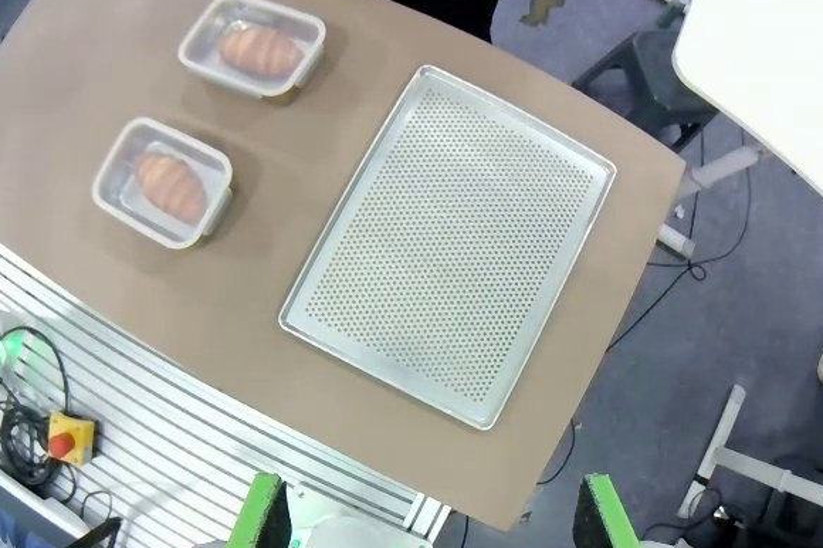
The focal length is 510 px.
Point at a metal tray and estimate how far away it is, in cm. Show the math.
Pixel: (451, 247)
Edges: (346, 190), (556, 300)
Span in the image = sqrt((556 - 346)^2 + (300 - 190)^2) = 237 px
True span ≈ 30.9 cm
Depth = focal length * true span / span in the image = 510 * 30.9 / 237 = 66.5 cm
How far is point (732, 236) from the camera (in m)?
1.636
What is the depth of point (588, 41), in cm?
157.9
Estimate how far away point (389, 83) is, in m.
0.642
